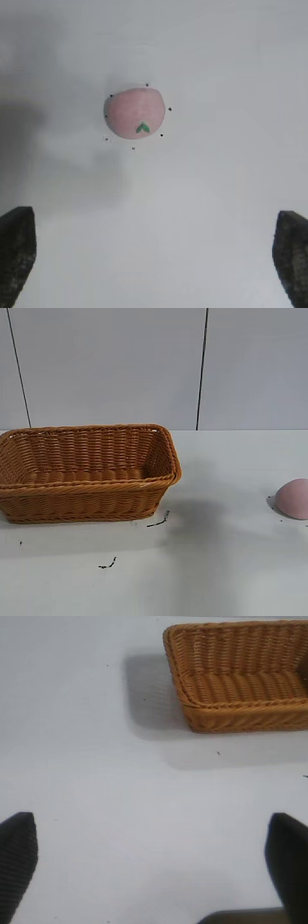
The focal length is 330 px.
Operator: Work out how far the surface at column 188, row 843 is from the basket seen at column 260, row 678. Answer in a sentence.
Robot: The straight-line distance between the surface at column 188, row 843 and the basket seen at column 260, row 678 is 29.1 centimetres.
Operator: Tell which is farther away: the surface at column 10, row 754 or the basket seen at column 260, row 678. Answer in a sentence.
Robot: Between the surface at column 10, row 754 and the basket seen at column 260, row 678, the more distant from the lens is the basket seen at column 260, row 678.
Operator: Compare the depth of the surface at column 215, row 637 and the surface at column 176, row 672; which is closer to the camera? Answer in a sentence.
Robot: Looking at the surface at column 215, row 637 and the surface at column 176, row 672, the camera sits closer to the surface at column 176, row 672.
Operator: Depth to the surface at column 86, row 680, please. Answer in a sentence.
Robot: The camera depth at the surface at column 86, row 680 is 48.0 centimetres.
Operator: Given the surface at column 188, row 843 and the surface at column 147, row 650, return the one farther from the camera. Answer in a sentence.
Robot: Out of the surface at column 188, row 843 and the surface at column 147, row 650, the one further from the camera is the surface at column 147, row 650.
